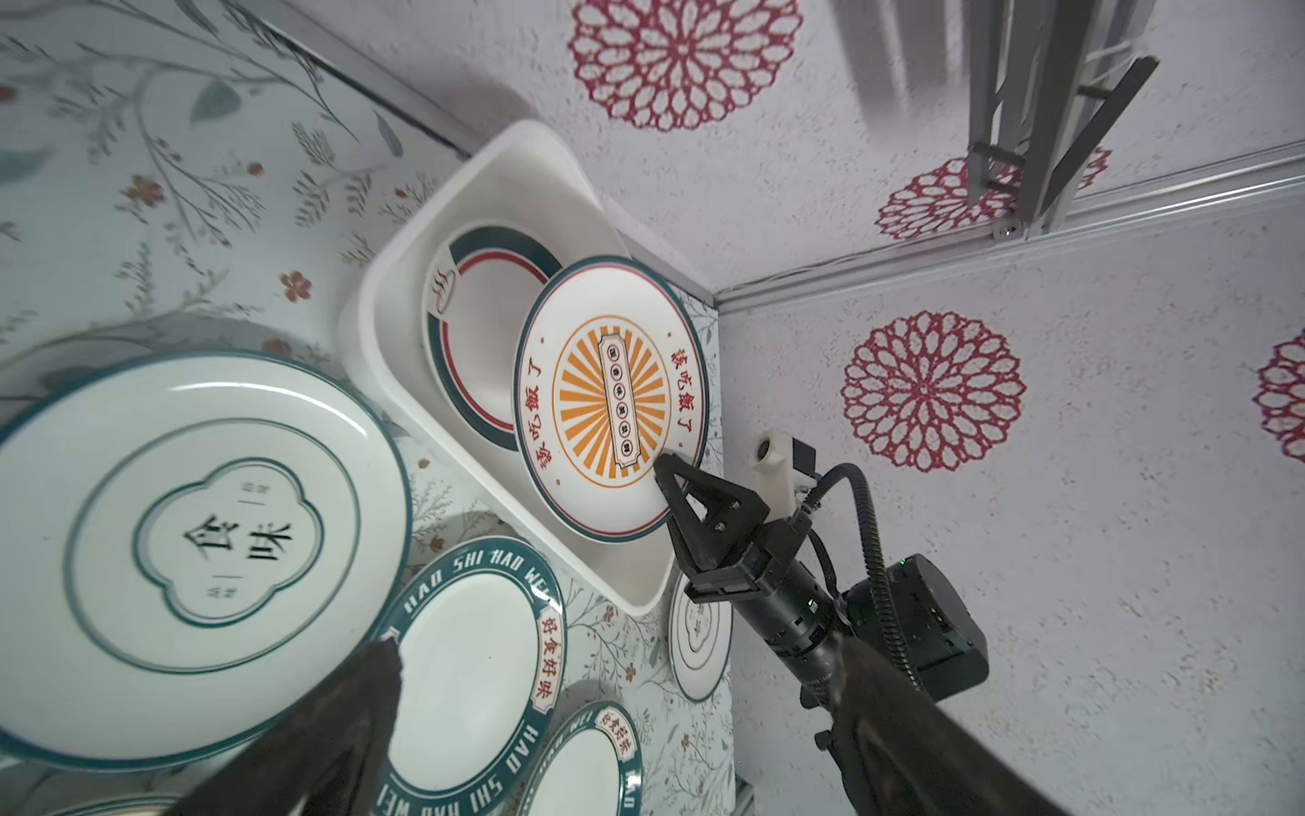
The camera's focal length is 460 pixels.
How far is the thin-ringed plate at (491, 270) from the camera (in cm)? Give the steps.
Actual span ≈ 14.6 cm
Opposite edges: (459, 412), (505, 225)
Span in pixels = √((505 - 459)² + (412 - 225)²) = 193 px
Depth = focal length × actual span / span in pixels = 460 × 14.6 / 193 = 34.8 cm
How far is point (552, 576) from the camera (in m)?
0.390
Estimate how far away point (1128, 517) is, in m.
0.510
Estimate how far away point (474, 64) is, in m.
0.344
